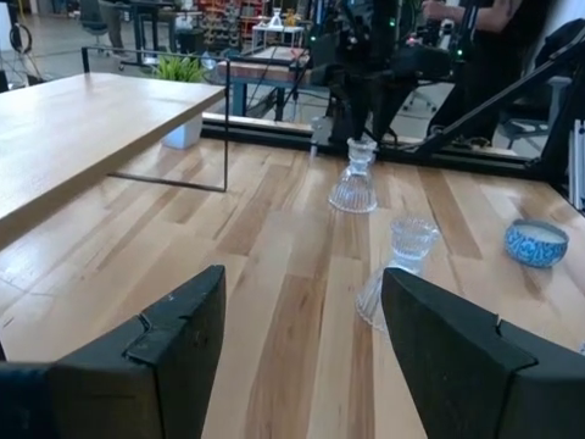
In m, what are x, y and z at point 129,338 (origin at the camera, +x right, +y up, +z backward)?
(-0.028, -0.020, -0.065)

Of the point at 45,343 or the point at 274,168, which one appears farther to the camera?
the point at 274,168

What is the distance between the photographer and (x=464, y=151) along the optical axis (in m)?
0.769

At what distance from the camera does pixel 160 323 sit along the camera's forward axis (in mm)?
71

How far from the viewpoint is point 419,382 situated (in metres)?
0.088

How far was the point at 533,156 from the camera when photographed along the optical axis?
77.8 cm

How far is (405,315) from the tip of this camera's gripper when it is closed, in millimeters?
28

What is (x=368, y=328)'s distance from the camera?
350 millimetres

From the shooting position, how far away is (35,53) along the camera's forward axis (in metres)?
3.518

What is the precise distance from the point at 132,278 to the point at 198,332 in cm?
33.0

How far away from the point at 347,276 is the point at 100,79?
383 mm

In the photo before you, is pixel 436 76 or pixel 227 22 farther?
pixel 227 22

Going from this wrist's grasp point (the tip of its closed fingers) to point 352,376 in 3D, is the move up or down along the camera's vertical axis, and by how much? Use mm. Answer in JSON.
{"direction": "down", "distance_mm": 99}

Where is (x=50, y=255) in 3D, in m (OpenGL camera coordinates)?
(-0.253, -0.038, -0.396)

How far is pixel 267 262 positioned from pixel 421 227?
0.165 metres

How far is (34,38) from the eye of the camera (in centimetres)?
361.0

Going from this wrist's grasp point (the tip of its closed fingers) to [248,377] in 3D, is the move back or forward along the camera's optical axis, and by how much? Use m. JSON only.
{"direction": "forward", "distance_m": 0.181}

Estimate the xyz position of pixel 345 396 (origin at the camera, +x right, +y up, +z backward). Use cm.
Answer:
(3.8, -12.8, -28.5)

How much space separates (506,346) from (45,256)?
43.9 cm

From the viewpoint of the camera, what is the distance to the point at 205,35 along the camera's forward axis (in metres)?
3.959

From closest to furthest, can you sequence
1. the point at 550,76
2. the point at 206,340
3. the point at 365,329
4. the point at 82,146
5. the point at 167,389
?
the point at 167,389
the point at 206,340
the point at 82,146
the point at 365,329
the point at 550,76

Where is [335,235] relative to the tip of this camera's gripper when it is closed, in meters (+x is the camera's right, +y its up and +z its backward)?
(0.049, 0.000, -0.379)

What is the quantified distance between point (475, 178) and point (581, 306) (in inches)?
13.38

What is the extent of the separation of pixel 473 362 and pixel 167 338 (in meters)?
0.052

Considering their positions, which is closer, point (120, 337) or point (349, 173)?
point (120, 337)

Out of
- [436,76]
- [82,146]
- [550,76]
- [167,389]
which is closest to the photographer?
[167,389]

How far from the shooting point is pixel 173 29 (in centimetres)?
393.2
